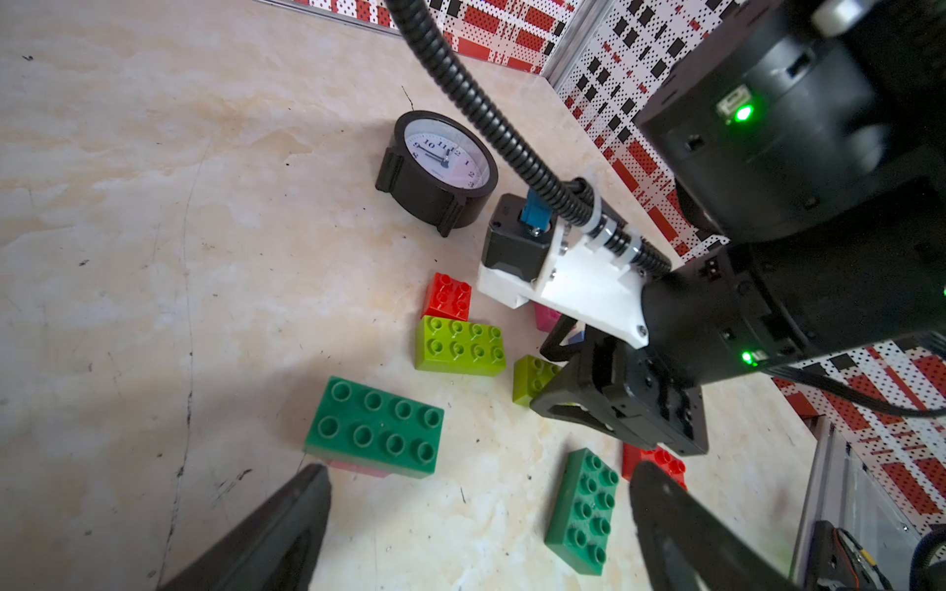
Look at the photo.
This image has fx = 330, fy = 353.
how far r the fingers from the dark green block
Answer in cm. 8.8 centimeters.
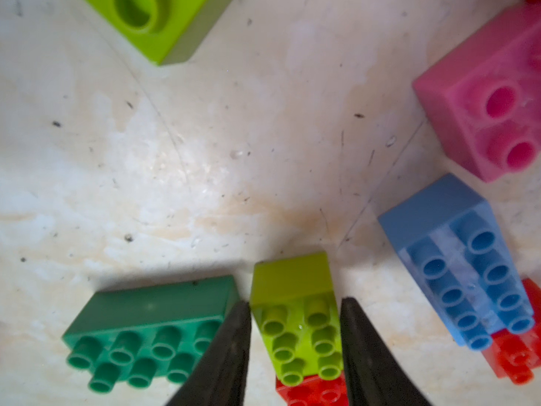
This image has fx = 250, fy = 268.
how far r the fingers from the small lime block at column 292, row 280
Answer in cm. 1.5 centimeters.
